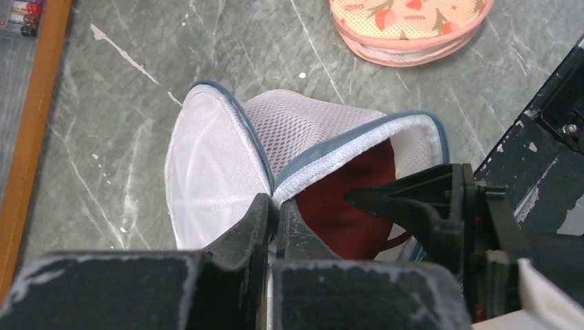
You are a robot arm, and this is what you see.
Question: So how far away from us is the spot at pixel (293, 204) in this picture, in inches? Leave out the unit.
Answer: 5.0

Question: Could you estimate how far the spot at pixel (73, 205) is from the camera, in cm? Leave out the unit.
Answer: 30.2

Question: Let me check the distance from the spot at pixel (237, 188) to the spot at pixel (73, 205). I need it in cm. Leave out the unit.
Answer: 24.2

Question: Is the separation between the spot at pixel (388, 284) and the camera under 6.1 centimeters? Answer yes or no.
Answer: Yes

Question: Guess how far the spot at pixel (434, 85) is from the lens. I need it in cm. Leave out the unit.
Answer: 34.9

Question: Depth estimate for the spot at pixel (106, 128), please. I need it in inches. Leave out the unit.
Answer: 12.3

